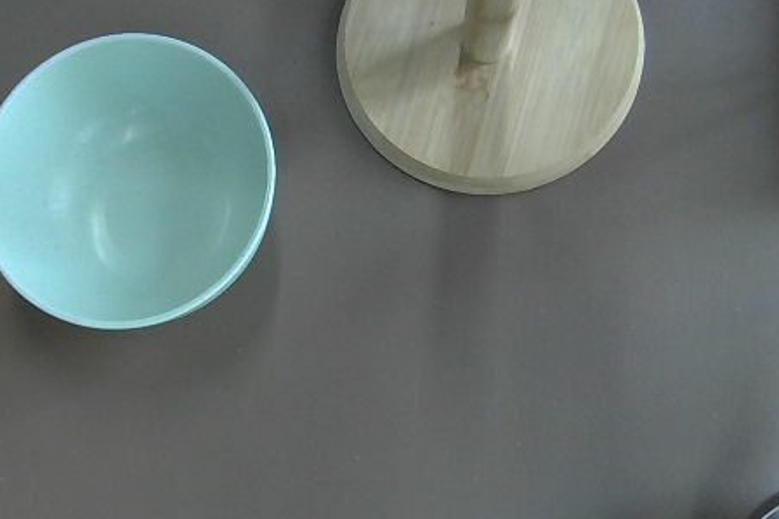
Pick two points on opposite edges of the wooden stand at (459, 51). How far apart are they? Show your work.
Actual span ≈ 14.8 cm
Edges: (337, 51), (642, 51)
Apparent span = 642 − 337 = 305 px
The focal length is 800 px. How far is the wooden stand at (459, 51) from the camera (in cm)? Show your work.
Depth = focal length × actual span / apparent span = 800 × 14.8 / 305 = 38.8 cm
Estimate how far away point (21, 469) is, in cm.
39.4
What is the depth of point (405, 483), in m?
0.376
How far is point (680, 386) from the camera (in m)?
0.371
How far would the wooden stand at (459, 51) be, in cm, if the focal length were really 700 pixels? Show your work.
Depth = focal length × actual span / apparent span = 700 × 14.8 / 305 = 34.0 cm
